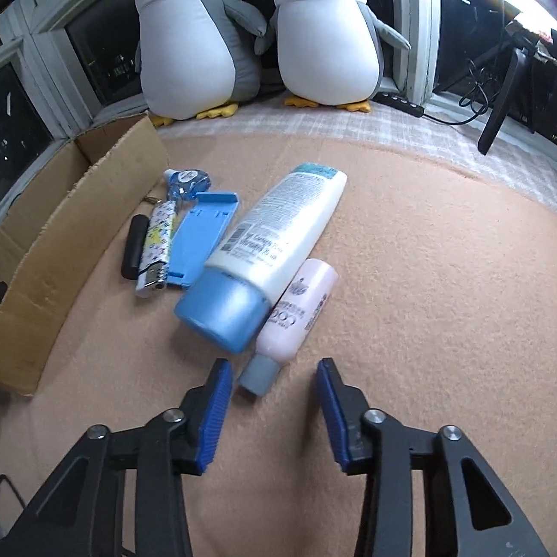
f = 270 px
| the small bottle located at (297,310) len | 3 in |
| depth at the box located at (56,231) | 5 in |
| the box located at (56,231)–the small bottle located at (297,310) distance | 7 in |
